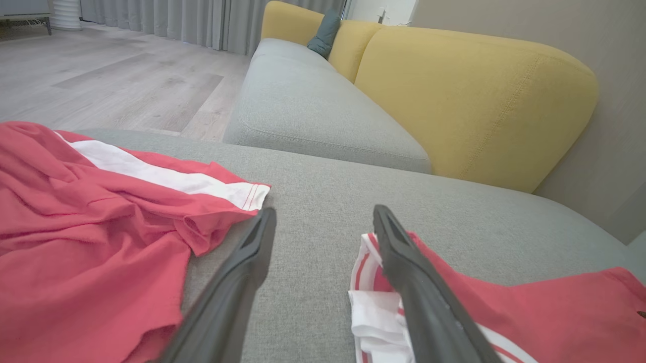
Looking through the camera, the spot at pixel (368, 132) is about 65.7 centimeters away.
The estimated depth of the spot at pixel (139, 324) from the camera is 13.1 centimeters.
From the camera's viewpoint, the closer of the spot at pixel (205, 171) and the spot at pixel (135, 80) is the spot at pixel (205, 171).
